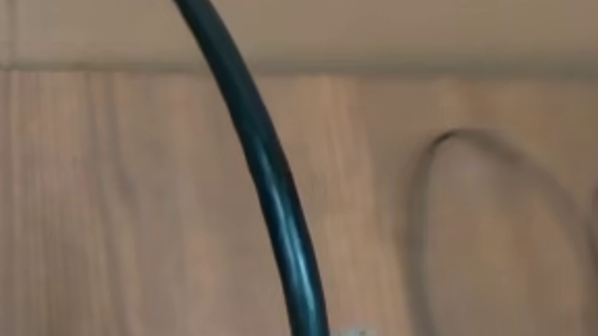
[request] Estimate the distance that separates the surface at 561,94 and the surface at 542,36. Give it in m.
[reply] Just about 0.071m.
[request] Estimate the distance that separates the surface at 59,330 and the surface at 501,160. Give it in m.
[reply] Just about 0.335m.
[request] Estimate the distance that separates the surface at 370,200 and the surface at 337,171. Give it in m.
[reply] Just about 0.031m.
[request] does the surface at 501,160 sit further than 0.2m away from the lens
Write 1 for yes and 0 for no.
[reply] 1
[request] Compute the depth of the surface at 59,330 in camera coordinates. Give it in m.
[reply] Roughly 0.375m.
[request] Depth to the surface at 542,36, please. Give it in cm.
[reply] Looks like 52.3cm.
